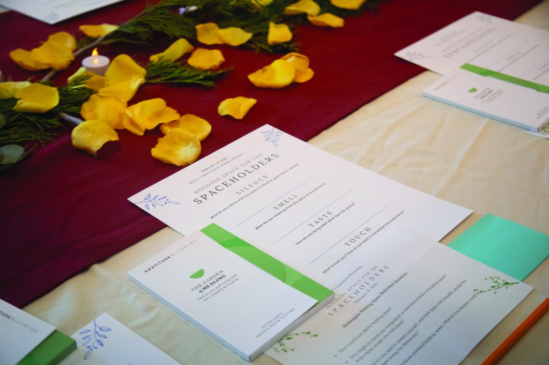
**Question:** Compared with the evergreen cedar sprig at pixel [180, 73], is the green and white booklet at pixel [231, 289] closer to the camera?
**Answer:** yep

**Question:** What is the depth value of pixel [400, 177]?
**Answer:** about 29.0in

**Question:** Tell me the distance from the camera to pixel [486, 178].
**Answer:** about 29.2in

**Question:** Let me know the depth of pixel [39, 305].
**Answer:** about 24.2in

**Question:** In this picture, how far from the camera is pixel [85, 200]?
**Answer:** about 27.7in

**Question:** Give the 3D distance separating pixel [486, 178] and the green and white booklet at pixel [231, 289].
**Answer:** about 10.2in

